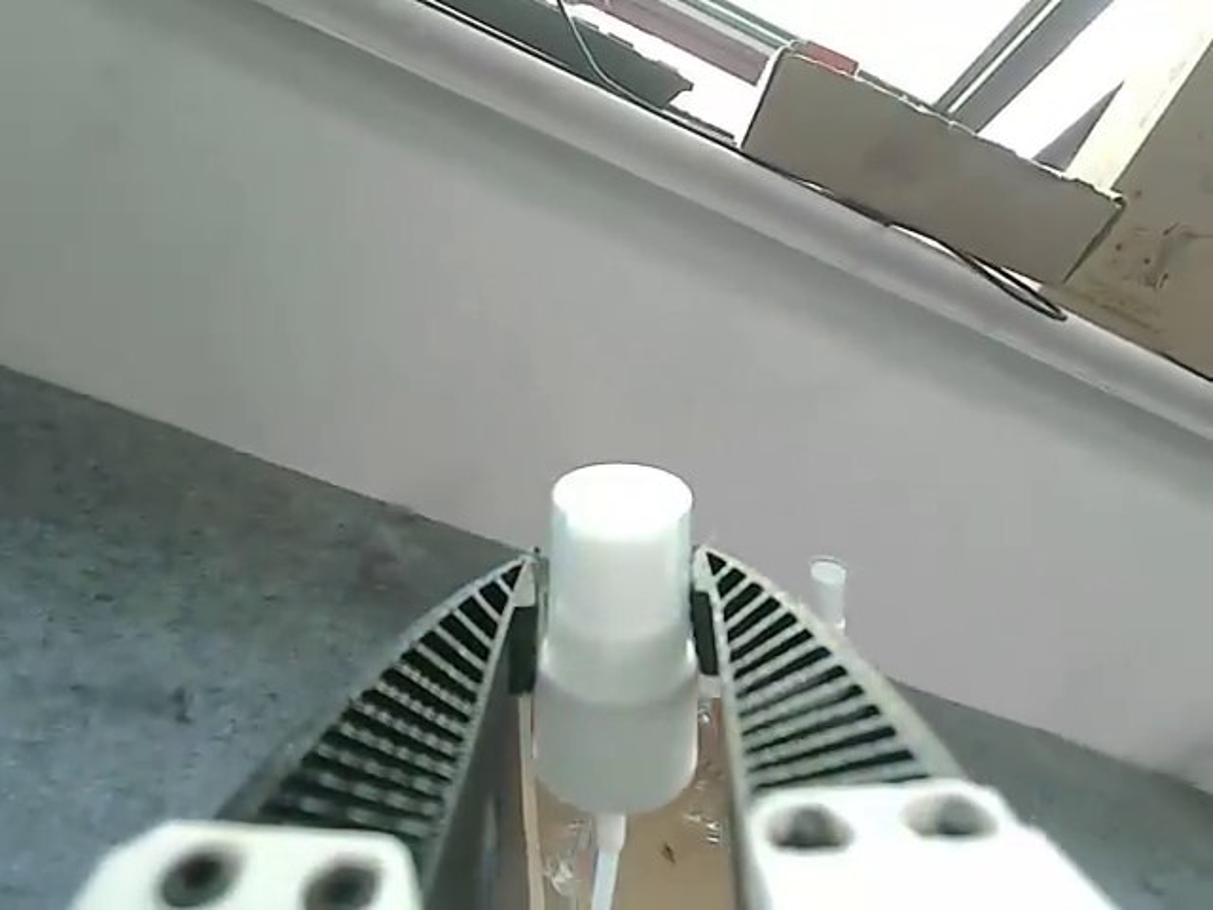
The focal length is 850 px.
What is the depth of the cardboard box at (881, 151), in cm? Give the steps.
Physical size ≈ 17.1 cm
Opposite edges: (761, 97), (1091, 246)
Size in pixels = √((1091 - 761)² + (246 - 97)²) = 362 px
Depth = focal length · physical size / size in pixels = 850 · 17.1 / 362 = 40.2 cm
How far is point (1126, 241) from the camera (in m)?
0.46
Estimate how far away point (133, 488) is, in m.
0.44
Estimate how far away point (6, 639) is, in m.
0.33
